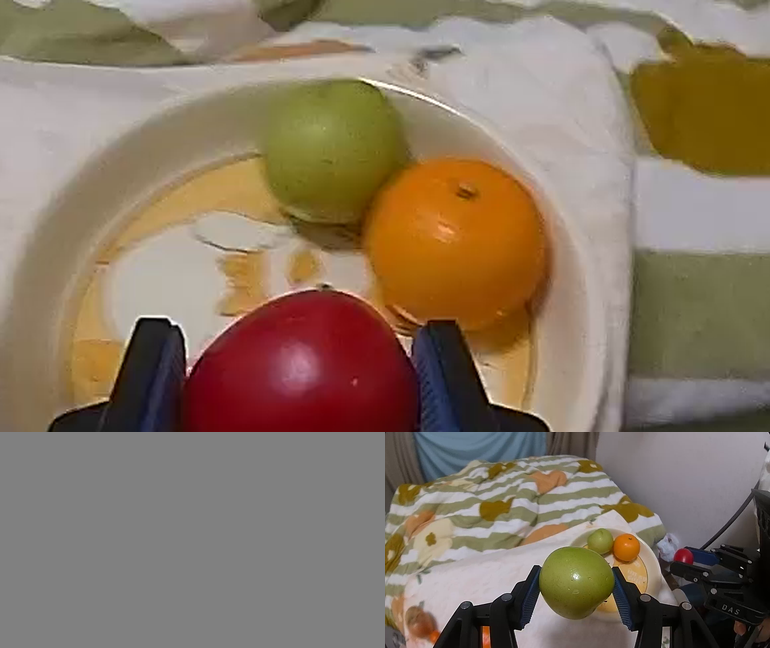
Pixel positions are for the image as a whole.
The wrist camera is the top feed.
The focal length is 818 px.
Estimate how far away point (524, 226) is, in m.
0.245
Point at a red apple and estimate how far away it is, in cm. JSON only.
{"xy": [301, 394], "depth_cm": 10.7}
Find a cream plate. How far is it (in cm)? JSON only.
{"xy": [54, 243], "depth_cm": 28.3}
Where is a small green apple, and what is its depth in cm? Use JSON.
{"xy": [331, 146], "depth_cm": 27.2}
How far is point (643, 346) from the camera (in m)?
0.416
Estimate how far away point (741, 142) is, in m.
0.436
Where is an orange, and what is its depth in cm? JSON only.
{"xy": [458, 243], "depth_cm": 24.2}
